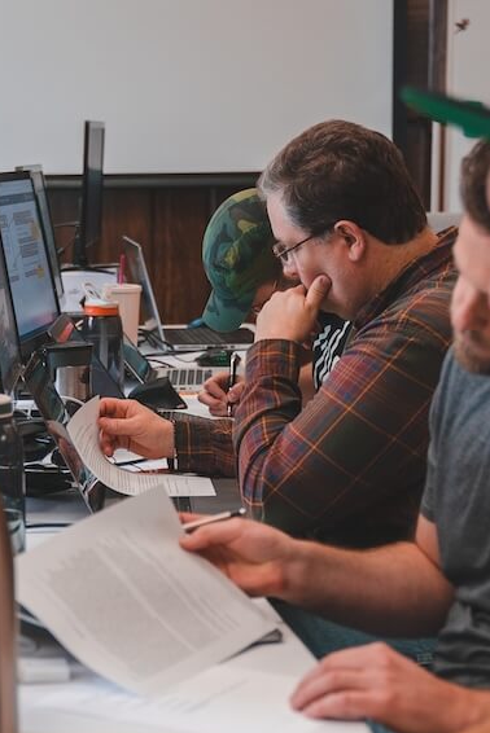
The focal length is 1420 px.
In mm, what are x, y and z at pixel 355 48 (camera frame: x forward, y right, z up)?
(5147, 385, 1105)

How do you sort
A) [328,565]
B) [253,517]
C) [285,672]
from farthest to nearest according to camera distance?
1. [253,517]
2. [328,565]
3. [285,672]

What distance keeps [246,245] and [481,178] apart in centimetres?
149

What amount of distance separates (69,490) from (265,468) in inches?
12.9

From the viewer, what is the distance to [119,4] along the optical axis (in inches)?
202

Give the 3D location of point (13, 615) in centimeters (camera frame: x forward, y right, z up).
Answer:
(116, -19, -21)

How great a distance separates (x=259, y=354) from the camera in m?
2.35

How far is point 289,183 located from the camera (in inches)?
92.2

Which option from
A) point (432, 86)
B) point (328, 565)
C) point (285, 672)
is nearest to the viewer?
point (285, 672)

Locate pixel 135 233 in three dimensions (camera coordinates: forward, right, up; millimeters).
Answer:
(5351, -408, 489)

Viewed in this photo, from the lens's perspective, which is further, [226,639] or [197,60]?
[197,60]

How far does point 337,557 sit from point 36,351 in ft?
4.45

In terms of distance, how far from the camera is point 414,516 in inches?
83.4

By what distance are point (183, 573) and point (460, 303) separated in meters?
0.41

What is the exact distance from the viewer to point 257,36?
16.9ft

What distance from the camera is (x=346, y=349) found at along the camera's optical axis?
7.16 feet

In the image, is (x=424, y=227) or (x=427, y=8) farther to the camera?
(x=427, y=8)

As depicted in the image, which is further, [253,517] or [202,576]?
[253,517]

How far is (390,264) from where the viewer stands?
232cm

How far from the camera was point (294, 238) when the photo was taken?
7.74 feet

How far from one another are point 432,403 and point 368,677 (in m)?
0.59

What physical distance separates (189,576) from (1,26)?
13.0ft

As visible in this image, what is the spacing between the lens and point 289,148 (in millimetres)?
2380
